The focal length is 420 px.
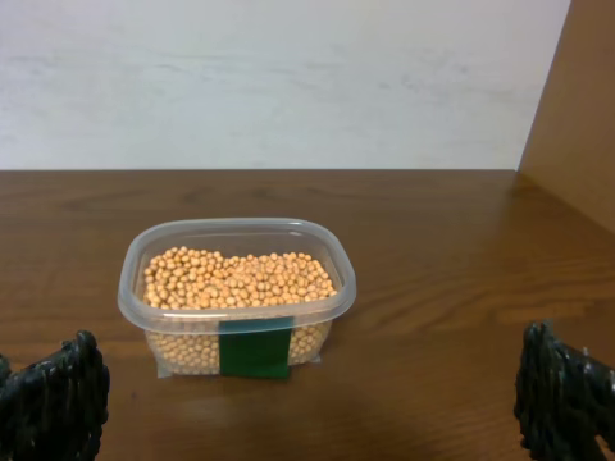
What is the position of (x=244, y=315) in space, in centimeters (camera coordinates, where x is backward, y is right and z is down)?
(-25.0, -3.8, 5.1)

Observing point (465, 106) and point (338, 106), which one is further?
point (465, 106)

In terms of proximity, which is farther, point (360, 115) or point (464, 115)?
point (464, 115)

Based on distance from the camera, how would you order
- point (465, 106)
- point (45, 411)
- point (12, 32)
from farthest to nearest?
point (465, 106) → point (12, 32) → point (45, 411)

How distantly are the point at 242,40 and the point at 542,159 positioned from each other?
0.512 m

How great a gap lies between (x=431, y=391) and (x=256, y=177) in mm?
392

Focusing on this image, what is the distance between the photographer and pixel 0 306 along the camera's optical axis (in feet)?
1.101

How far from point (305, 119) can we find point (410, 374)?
1.340ft

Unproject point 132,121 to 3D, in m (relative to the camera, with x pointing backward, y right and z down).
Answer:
(-0.549, -0.233, -0.146)

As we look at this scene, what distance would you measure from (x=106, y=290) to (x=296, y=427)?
0.209 m

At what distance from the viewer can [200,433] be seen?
25.6 cm

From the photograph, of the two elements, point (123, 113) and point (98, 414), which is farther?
point (123, 113)

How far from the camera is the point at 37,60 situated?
0.490 metres

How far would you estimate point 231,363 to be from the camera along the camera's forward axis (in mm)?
278

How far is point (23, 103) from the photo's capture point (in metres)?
0.507

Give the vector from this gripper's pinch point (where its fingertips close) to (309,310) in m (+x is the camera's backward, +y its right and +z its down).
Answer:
(-0.163, 0.002, 0.015)

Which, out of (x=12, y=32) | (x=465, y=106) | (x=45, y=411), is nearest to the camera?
(x=45, y=411)

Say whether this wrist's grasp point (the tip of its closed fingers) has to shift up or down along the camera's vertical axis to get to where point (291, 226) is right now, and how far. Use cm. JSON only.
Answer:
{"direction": "up", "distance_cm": 3.8}

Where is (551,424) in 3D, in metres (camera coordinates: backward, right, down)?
(-0.079, 0.047, 0.037)

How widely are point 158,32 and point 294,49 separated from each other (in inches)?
6.83

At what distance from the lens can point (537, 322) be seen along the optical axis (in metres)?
0.372

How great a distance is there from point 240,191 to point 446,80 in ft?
1.169

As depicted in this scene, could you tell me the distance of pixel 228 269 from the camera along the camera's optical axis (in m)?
0.311

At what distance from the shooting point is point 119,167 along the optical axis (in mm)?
573

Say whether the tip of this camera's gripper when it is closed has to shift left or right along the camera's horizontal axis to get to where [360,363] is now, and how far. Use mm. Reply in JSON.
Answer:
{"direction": "right", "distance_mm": 41}

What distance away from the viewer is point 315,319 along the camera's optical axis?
259 mm

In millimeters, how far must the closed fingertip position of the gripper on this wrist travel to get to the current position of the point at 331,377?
219
